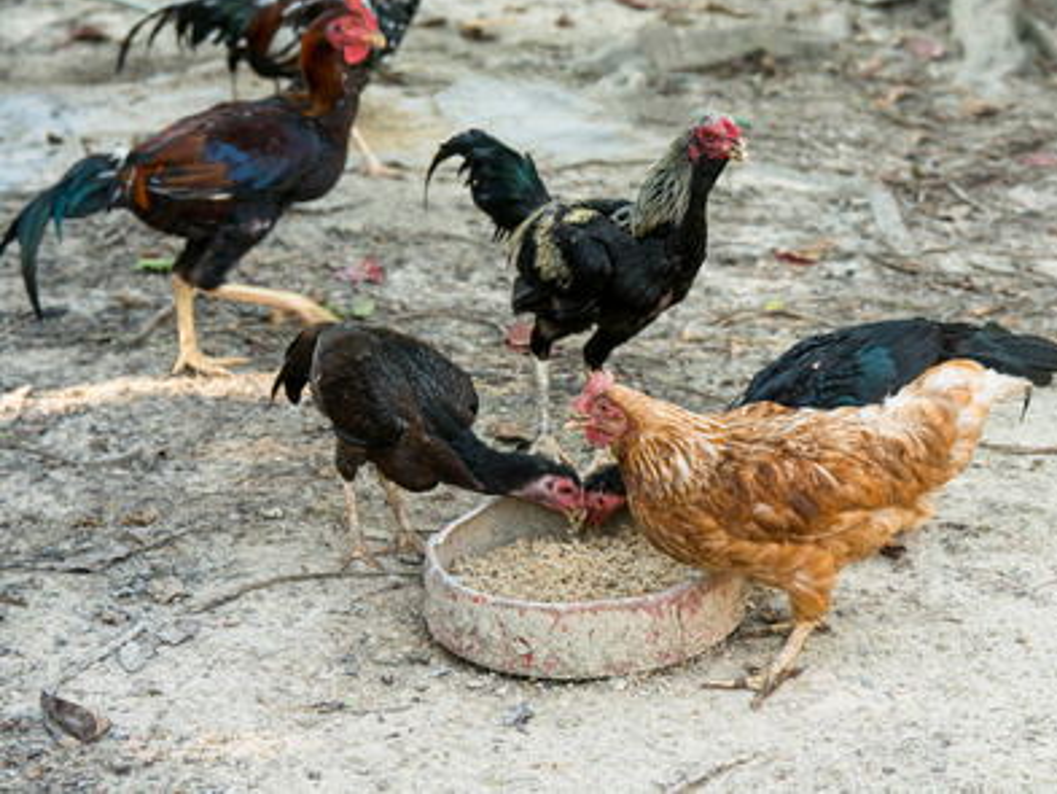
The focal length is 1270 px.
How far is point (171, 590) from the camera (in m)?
4.56
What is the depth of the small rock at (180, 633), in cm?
430.9
